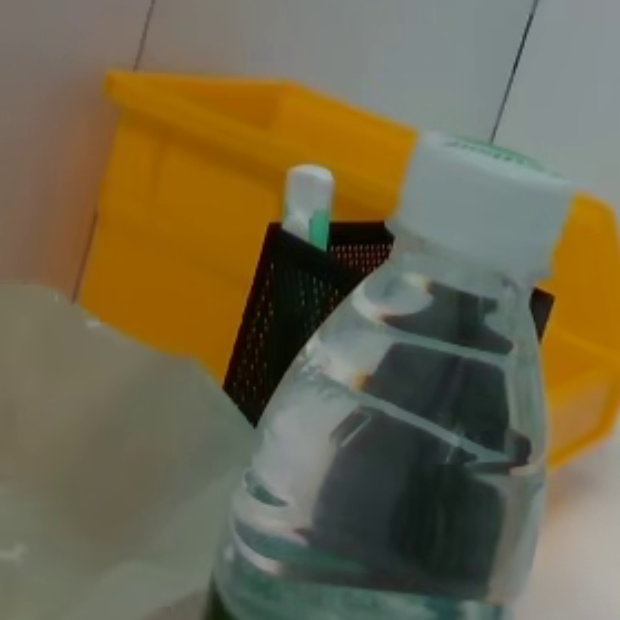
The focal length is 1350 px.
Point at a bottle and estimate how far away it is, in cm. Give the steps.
Location: (387, 507)
Opposite edges: (273, 394), (543, 470)
Apparent span = √((543 − 273)² + (470 − 394)²) = 280 px
True span ≈ 5.3 cm
Distance = focal length × true span / apparent span = 1350 × 5.3 / 280 = 25.6 cm
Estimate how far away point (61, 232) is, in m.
0.597
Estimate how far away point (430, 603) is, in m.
0.243
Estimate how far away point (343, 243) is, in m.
0.473
